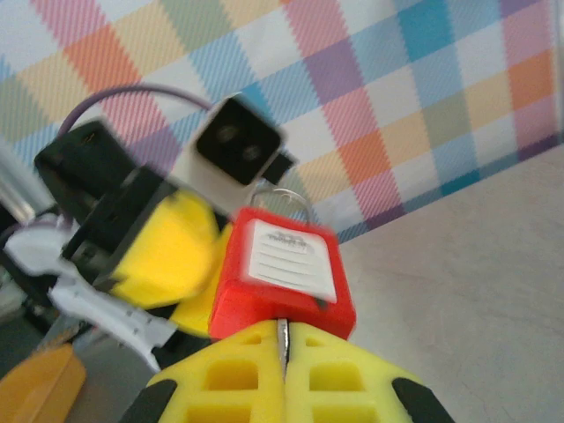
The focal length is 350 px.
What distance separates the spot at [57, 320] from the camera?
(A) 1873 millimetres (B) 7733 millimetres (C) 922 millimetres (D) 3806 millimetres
(C) 922 millimetres

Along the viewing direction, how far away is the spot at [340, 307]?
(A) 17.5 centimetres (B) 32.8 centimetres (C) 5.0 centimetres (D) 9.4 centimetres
(D) 9.4 centimetres

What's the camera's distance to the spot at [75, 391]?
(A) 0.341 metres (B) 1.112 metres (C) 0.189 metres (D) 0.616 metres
(D) 0.616 metres

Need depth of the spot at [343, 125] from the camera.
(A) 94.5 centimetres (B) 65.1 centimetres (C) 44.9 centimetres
(B) 65.1 centimetres

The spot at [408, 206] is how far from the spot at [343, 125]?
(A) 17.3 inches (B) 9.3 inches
(B) 9.3 inches

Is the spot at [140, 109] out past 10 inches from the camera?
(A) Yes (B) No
(A) Yes

